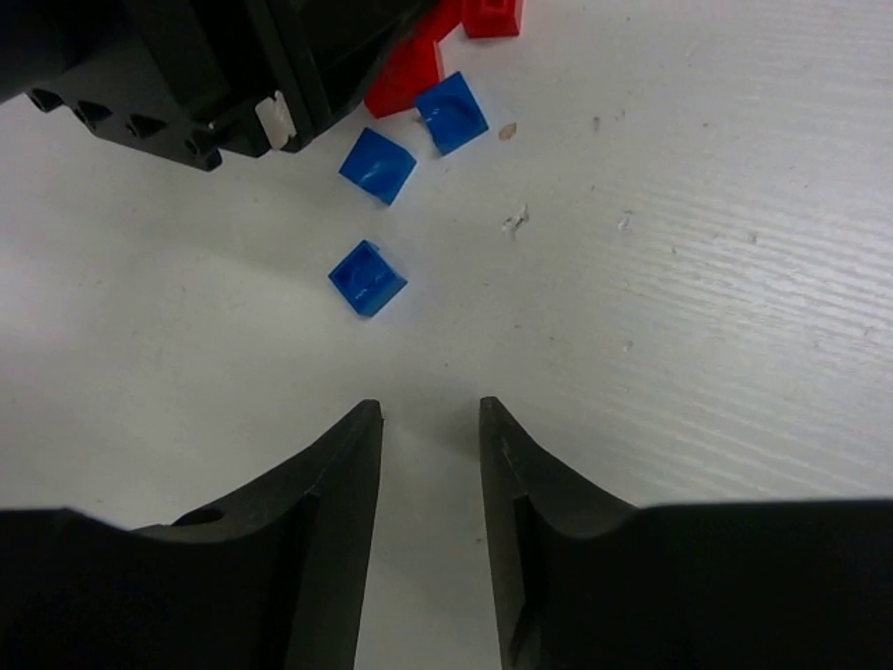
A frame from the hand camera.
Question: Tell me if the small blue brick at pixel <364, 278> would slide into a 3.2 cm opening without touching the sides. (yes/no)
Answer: Yes.

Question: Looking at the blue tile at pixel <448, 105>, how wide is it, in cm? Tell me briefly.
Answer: 1.6 cm or so.

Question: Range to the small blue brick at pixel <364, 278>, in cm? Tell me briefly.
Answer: Around 16.0 cm.

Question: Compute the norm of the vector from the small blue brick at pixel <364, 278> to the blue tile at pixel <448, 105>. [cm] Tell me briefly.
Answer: It's about 5.5 cm.

